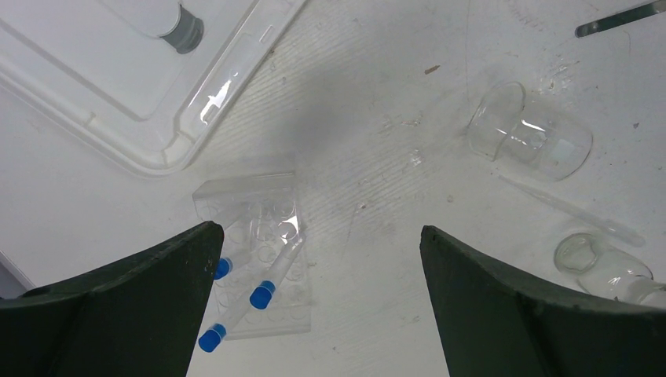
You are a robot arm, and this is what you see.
Is the white lid at pixel (140, 97) beyond where the jaws end up after a 200 millimeters advance along their pointing direction? Answer in JSON. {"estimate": false}
What side-to-side motion aligns the claw with the white lid at pixel (140, 97)? Use millimeters. Answer in JSON. Positive means right. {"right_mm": -142}
